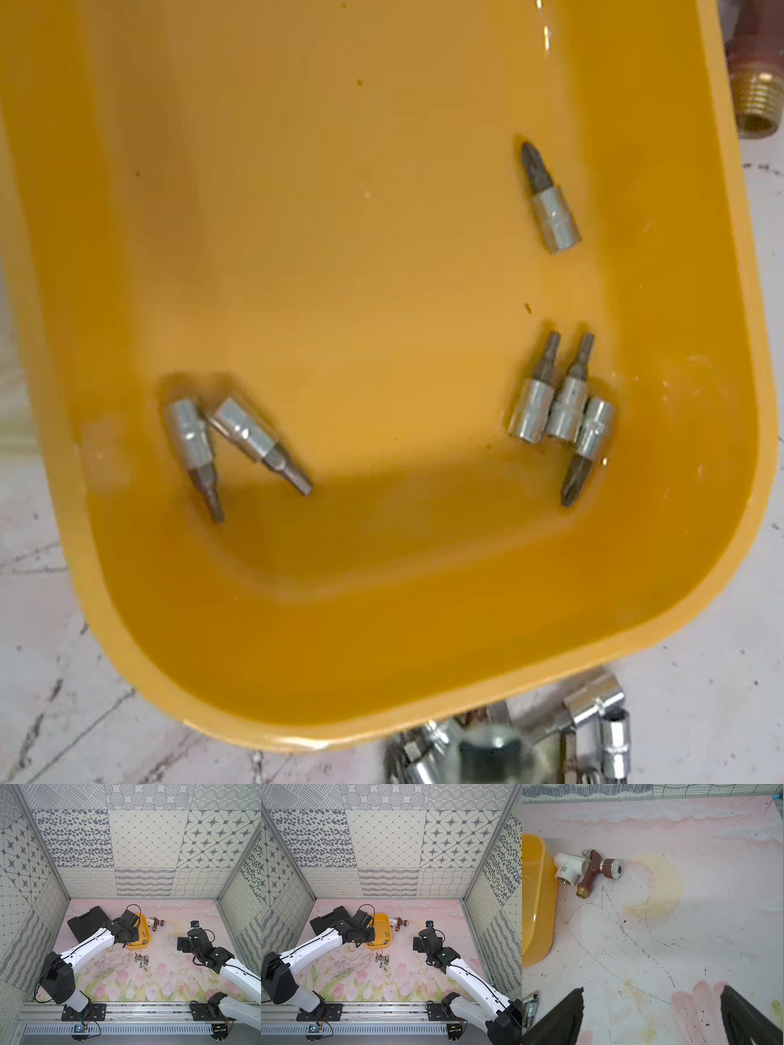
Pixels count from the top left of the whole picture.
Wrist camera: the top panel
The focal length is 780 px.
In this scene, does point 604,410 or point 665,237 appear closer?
point 665,237

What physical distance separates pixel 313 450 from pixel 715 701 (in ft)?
0.519

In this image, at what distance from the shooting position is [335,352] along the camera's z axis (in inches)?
9.21

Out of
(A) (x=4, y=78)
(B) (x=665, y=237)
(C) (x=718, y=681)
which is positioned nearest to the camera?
(A) (x=4, y=78)

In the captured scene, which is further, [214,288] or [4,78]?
[214,288]

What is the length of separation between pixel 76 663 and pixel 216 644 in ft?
0.188

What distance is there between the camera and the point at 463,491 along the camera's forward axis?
23.9cm

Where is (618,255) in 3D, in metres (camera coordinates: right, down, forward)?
(0.071, -0.039, 0.237)

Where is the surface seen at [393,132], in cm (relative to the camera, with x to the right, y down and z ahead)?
(0.2, -7.2, 23.5)

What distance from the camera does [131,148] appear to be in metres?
0.223

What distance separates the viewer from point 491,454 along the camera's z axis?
0.241 meters

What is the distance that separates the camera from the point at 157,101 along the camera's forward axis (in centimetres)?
22.5

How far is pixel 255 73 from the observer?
22.9 cm

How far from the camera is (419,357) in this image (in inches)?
9.35

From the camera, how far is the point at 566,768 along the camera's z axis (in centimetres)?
24.1

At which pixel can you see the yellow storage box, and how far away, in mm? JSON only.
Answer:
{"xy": [747, 393], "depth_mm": 189}

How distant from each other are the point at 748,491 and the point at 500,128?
4.93 inches

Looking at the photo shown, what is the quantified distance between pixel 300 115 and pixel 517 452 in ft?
0.370
